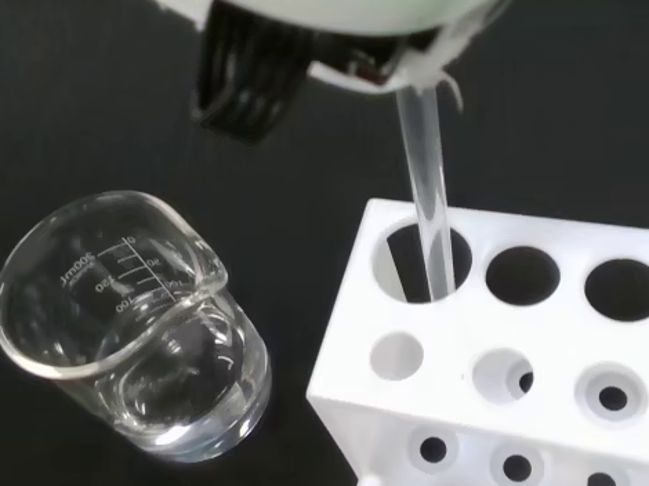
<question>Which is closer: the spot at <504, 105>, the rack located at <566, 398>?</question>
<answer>The rack located at <566, 398> is closer.</answer>
